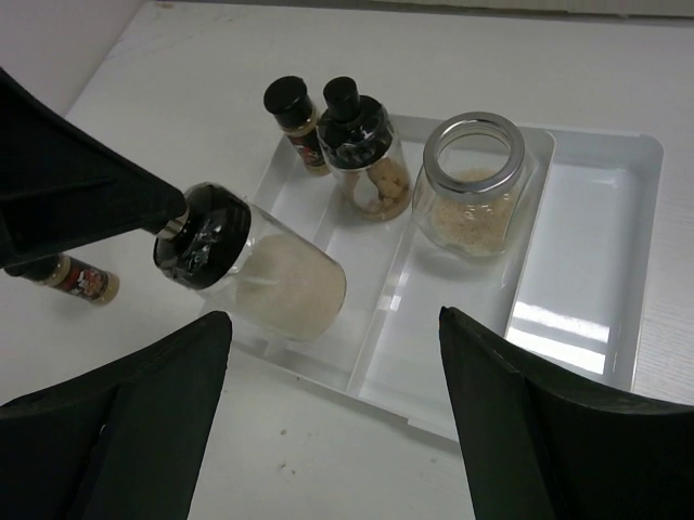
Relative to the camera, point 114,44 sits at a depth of 67.8 centimeters.
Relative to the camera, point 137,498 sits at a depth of 8.5 centimeters.
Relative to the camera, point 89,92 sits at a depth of 64.6 centimeters.
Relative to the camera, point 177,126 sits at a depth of 55.7 centimeters.
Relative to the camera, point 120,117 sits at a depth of 59.8 centimeters.
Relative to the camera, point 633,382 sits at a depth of 29.3 centimeters.
